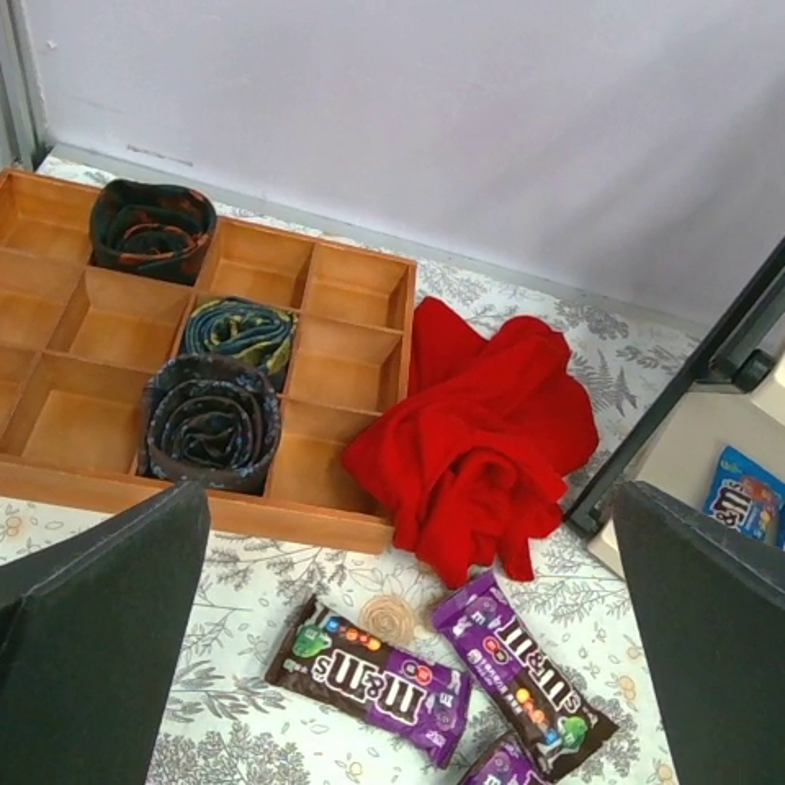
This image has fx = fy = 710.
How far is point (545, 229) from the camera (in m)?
0.70
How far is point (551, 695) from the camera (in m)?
0.46
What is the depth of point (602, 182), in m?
0.65
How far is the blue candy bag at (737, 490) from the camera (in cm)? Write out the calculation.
Physical span ≈ 5.9 cm
Opposite edges: (713, 478), (779, 511)
Span in pixels = sqrt((779 - 713)^2 + (511 - 478)^2) = 74 px
Distance = focal length * physical span / span in pixels = 710 * 5.9 / 74 = 56.6 cm
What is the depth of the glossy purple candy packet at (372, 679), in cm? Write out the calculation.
Physical span ≈ 12.7 cm
Opposite edges: (284, 636), (464, 725)
Span in pixels = sqrt((464 - 284)^2 + (725 - 636)^2) = 201 px
Distance = focal length * physical span / span in pixels = 710 * 12.7 / 201 = 44.9 cm
